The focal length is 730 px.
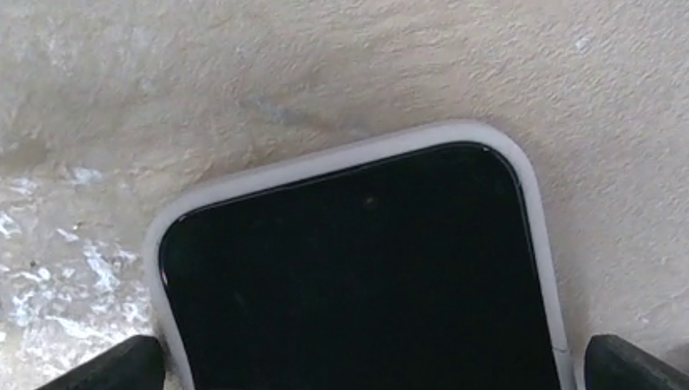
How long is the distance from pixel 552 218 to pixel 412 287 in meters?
0.033

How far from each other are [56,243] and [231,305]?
3.9 centimetres

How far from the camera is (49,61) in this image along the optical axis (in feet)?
0.464

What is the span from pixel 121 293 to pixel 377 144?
61 mm

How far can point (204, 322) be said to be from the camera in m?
0.143

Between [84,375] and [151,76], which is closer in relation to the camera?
[84,375]

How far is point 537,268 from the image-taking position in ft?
0.453

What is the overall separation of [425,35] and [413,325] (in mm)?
55

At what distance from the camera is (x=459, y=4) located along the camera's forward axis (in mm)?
138

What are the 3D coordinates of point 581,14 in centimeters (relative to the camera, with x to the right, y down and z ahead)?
(4.4, -3.4, 13.8)

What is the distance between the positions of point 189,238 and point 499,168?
60 mm

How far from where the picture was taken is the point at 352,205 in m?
0.137

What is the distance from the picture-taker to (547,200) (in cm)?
14.6

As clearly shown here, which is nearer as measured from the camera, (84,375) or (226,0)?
(84,375)

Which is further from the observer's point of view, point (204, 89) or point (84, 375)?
point (204, 89)

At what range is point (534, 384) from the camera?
0.143 meters

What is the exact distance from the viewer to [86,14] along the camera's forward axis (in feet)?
0.458

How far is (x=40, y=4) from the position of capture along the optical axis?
0.139 meters

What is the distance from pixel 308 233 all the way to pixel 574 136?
5.5cm

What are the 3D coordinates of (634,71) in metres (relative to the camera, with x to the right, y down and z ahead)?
(0.056, -0.024, 0.140)

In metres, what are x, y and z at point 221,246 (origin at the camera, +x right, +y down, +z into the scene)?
(-0.023, 0.010, 0.139)
